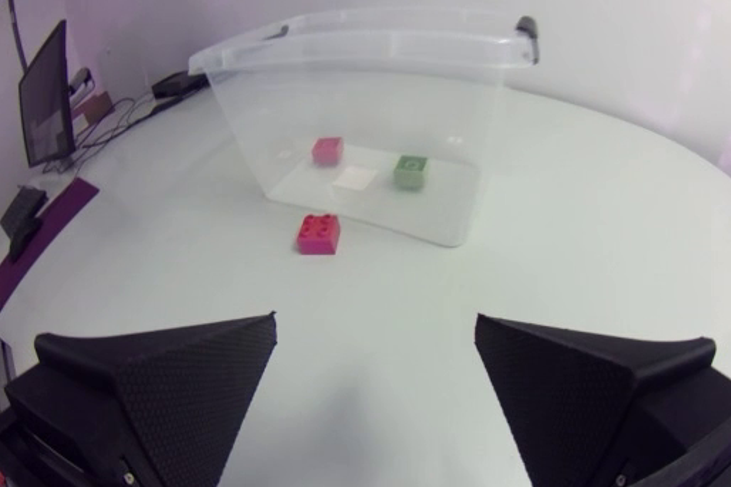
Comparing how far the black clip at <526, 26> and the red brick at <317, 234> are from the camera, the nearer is the black clip.
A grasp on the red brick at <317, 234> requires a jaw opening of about 0.037 metres.
